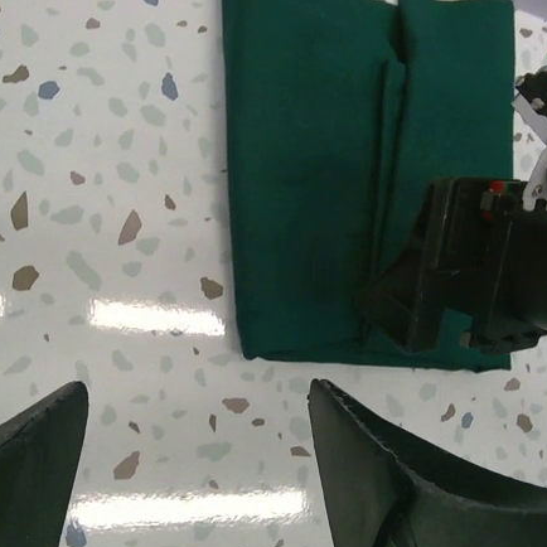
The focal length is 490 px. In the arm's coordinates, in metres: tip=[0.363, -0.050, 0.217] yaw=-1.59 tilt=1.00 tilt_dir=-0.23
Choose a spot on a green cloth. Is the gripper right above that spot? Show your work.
Green cloth: at (362, 100)
Spot straight below the gripper: (116, 375)
Gap right in the image ≈ 0.187 m
Gap up in the image ≈ 0.224 m
Image right, in the arm's axes = (cos(yaw), sin(yaw)) = (cos(-1.59), sin(-1.59)) = (-0.019, -1.000)
Image up, in the arm's axes = (-sin(yaw), cos(yaw)) = (1.000, -0.019)
Move = gap right × image right + gap up × image up = 0.187 × (-0.019, -1.000) + 0.224 × (1.000, -0.019) = (0.220, -0.191) m
Target = tip + move = (0.363, -0.050) + (0.220, -0.191) = (0.583, -0.241) m
Length of the move = √(0.220² + (-0.191)²) = 0.291 m
Lined up (within 0.02 m)? 0.291 ≥ 0.02, so no
